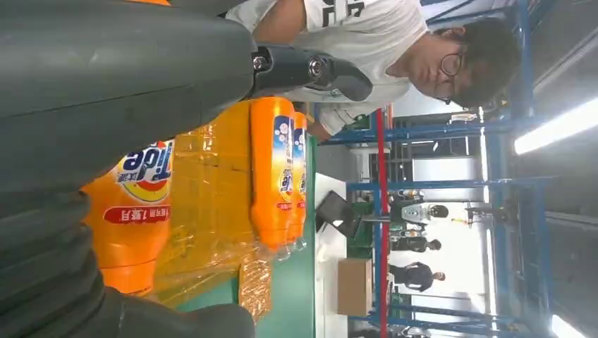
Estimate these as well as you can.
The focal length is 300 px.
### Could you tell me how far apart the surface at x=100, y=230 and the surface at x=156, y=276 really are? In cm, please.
About 14.3 cm.

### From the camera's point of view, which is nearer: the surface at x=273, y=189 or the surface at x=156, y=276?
The surface at x=156, y=276.

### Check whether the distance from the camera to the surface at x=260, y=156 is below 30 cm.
Nope.

